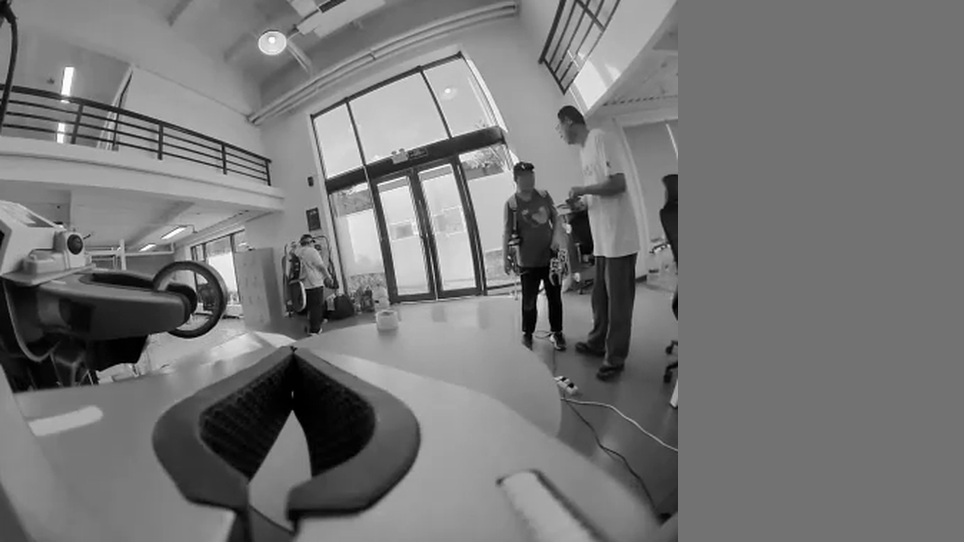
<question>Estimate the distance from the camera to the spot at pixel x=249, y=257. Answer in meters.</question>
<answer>Approximately 4.36 m.</answer>
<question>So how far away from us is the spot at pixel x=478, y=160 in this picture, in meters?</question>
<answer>About 3.08 m from the camera.</answer>
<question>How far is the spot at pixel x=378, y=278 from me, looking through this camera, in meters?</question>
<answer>The spot at pixel x=378, y=278 sits about 4.03 m away.</answer>
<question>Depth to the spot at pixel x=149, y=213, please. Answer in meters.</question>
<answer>Its depth is about 2.91 m.</answer>
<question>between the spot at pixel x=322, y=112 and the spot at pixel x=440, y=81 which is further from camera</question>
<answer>It would be the spot at pixel x=322, y=112.</answer>
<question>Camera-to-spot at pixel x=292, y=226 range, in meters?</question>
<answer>Its depth is about 4.24 m.</answer>
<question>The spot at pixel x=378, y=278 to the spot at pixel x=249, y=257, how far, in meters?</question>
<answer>Close to 2.67 m.</answer>
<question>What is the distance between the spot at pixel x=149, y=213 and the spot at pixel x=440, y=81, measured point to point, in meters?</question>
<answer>About 5.87 m apart.</answer>
